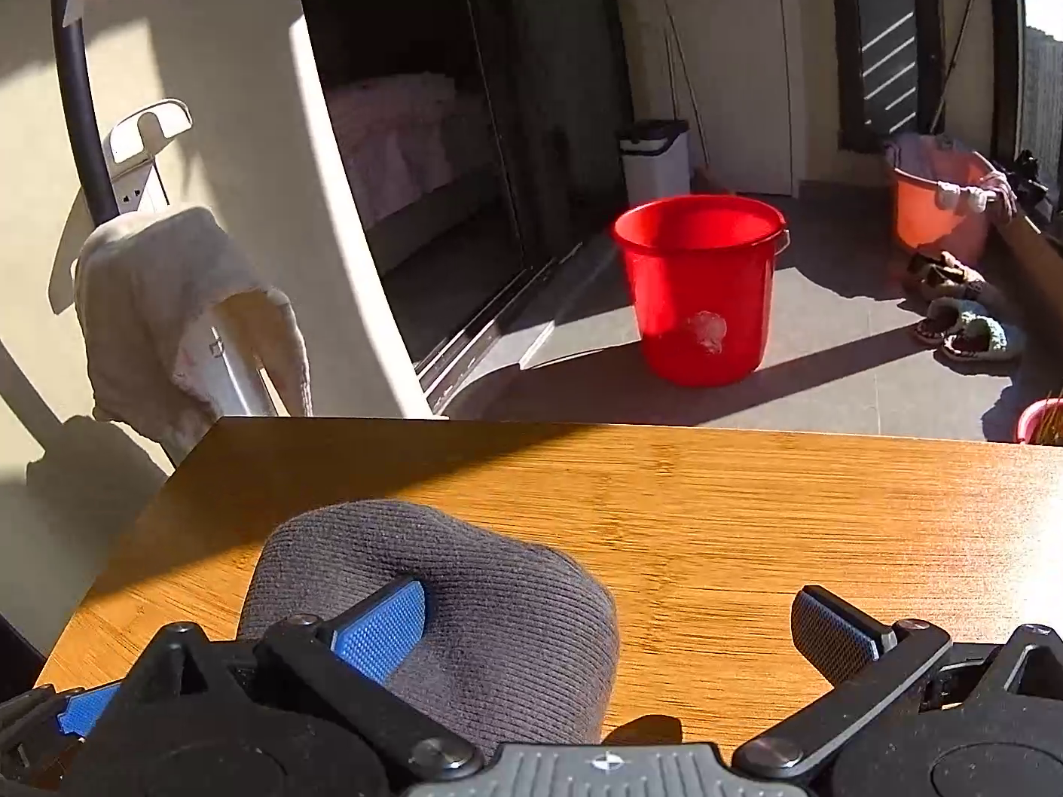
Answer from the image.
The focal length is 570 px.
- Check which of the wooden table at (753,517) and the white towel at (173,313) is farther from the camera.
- That's the white towel.
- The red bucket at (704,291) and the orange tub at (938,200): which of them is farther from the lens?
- Probably the orange tub.
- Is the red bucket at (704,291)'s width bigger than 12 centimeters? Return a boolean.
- True
